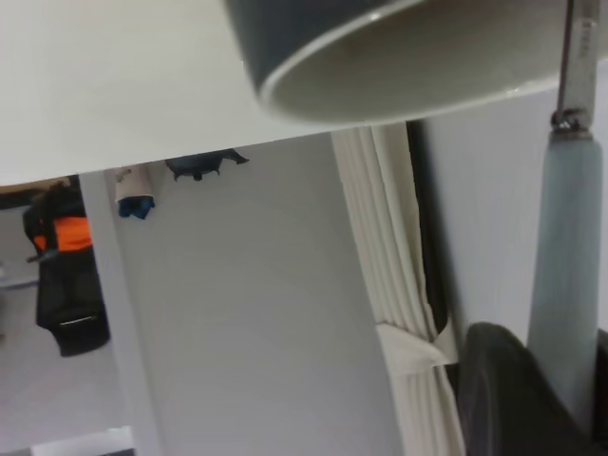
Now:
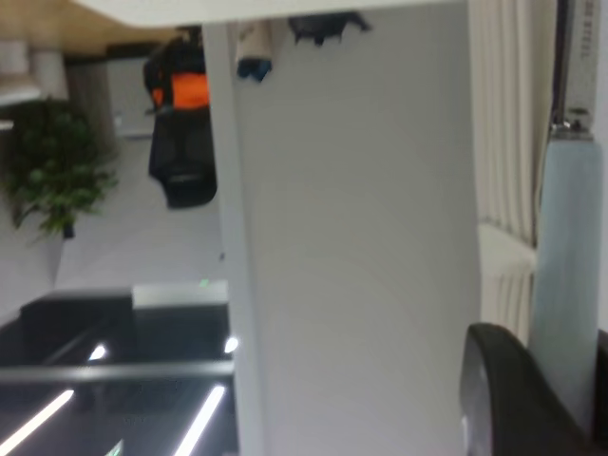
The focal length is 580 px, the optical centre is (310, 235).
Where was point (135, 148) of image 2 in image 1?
[20, 298]
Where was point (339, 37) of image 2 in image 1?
[217, 172]
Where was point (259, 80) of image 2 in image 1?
[143, 217]
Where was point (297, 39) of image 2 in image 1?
[176, 176]
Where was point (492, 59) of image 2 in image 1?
[359, 174]
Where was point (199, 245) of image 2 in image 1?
[101, 391]
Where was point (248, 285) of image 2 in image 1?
[154, 430]
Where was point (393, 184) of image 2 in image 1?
[291, 299]
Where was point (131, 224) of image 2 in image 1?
[21, 381]
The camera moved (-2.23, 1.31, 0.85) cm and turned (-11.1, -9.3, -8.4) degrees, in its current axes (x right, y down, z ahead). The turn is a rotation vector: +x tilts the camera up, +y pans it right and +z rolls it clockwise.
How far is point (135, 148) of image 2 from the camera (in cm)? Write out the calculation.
Same point in image 1: (20, 298)
Lens distortion: small
Without the rotation = (20, 298) rotated by (11.1, 9.3, 8.4) degrees = (131, 151)
Parallax in x = 131 − 135 = -4 px, too small to triangulate
Estimated depth ≈ 411.7 cm
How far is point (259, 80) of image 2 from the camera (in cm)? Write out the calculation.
Same point in image 1: (143, 217)
Lens distortion: small
Without the rotation = (143, 217) rotated by (11.1, 9.3, 8.4) degrees = (251, 87)
Parallax in x = 251 − 259 = -8 px, too small to triangulate
Estimated depth ≈ 141.2 cm
